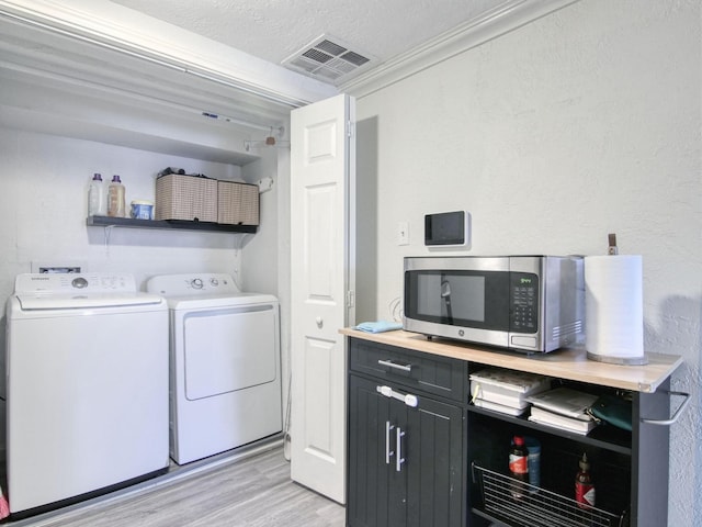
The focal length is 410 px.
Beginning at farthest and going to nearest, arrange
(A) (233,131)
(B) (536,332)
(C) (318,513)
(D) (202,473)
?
1. (A) (233,131)
2. (D) (202,473)
3. (C) (318,513)
4. (B) (536,332)

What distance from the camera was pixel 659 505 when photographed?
1.28m

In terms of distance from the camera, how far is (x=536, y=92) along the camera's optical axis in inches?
66.7

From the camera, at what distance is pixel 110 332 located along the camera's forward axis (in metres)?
2.11

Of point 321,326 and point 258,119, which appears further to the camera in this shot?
point 258,119

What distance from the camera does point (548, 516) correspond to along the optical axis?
1.32 metres

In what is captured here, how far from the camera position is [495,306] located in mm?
1369

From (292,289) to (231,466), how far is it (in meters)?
1.18

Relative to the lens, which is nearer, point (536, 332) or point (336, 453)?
point (536, 332)

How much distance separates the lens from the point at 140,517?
1.96 metres

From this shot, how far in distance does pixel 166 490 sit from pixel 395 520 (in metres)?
1.35

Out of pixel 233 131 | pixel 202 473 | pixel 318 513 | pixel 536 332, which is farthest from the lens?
pixel 233 131

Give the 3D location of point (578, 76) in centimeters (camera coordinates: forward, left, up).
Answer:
(158, -88, 72)

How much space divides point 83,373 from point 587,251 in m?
2.35

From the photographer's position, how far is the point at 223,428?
8.36ft

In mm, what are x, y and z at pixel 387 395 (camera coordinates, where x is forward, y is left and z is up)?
(1637, -147, -530)

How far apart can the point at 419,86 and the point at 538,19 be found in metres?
0.61

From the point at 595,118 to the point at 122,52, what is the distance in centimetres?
194

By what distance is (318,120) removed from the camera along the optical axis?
7.09ft

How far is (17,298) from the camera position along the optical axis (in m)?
2.11

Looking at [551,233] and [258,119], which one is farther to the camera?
[258,119]

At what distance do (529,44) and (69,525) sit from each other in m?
2.97

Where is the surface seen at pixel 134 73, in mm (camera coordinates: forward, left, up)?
(2025, 1074, 944)
